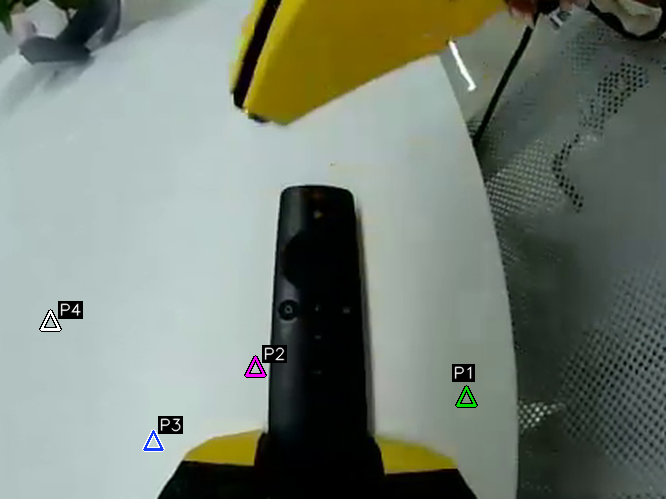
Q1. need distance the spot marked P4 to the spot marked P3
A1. roughly 9.9cm

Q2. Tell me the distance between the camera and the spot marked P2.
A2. roughly 13.8cm

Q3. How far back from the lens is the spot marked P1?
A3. roughly 12.9cm

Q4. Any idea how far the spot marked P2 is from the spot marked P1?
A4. roughly 9.4cm

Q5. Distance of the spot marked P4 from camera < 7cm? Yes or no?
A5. no

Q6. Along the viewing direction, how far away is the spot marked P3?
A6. roughly 11.7cm

